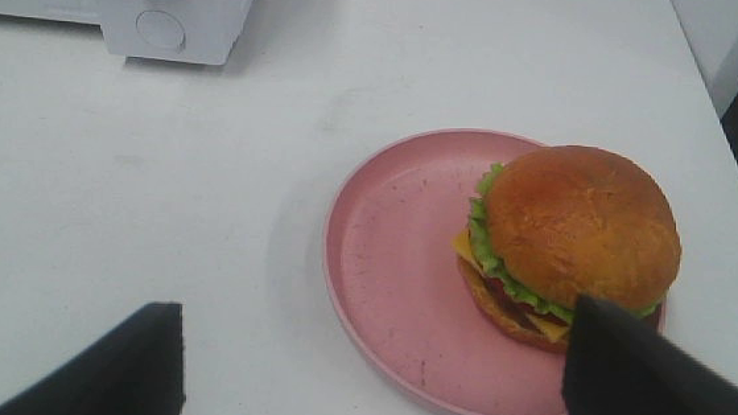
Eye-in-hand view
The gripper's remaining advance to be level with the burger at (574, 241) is 19 centimetres.
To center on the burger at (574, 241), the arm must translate right.
